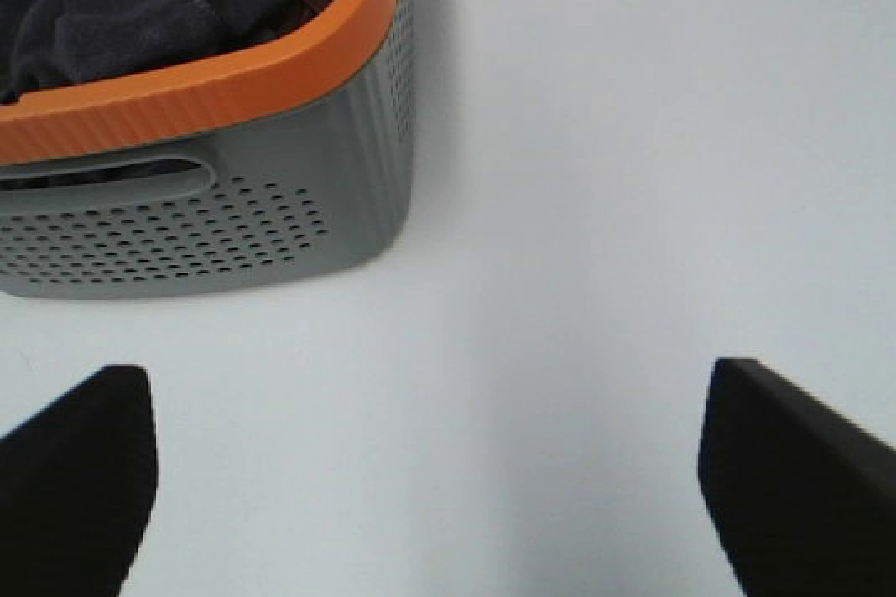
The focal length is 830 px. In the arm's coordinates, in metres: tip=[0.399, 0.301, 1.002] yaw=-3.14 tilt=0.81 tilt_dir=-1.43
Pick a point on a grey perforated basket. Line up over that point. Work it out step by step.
Grey perforated basket: at (292, 193)
Spot straight below the gripper: (496, 535)
Gap right in the picture ≈ -0.076 m
Gap up in the picture ≈ 0.124 m
Picture right, in the arm's axes = (cos(yaw), sin(yaw)) = (cos(-3.14), sin(-3.14)) = (-1.000, -0.002)
Picture up, in the arm's axes = (-sin(yaw), cos(yaw)) = (0.002, -1.000)
Move = gap right × picture right + gap up × picture up = -0.076 × (-1.000, -0.002) + 0.124 × (0.002, -1.000) = (0.076, -0.124) m
Target = tip + move = (0.399, 0.301) + (0.076, -0.124) = (0.475, 0.177) m
Distance to move = √(0.076² + (-0.124)²) = 0.145 m
Lined up before moving (within 0.02 m)? 0.145 ≥ 0.02, so no
